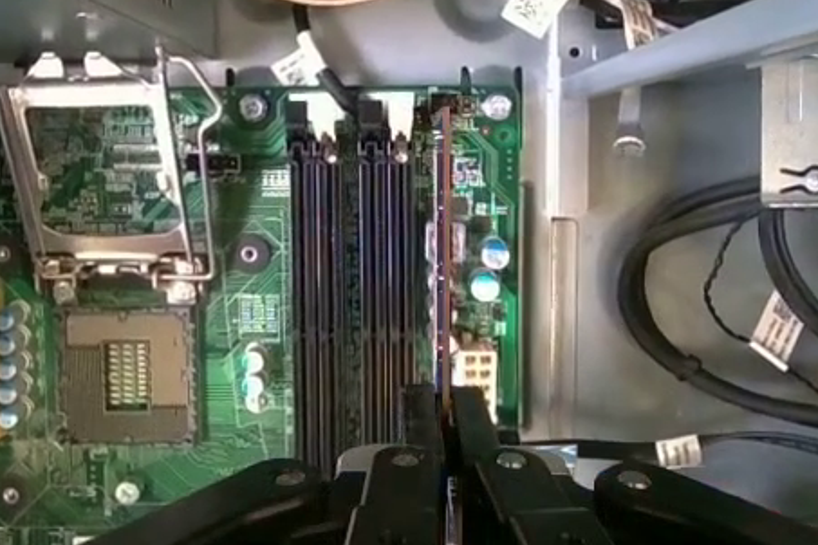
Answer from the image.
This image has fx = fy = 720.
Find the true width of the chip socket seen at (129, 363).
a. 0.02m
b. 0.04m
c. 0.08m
b.
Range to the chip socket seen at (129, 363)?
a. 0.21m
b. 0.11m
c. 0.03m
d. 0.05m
a.
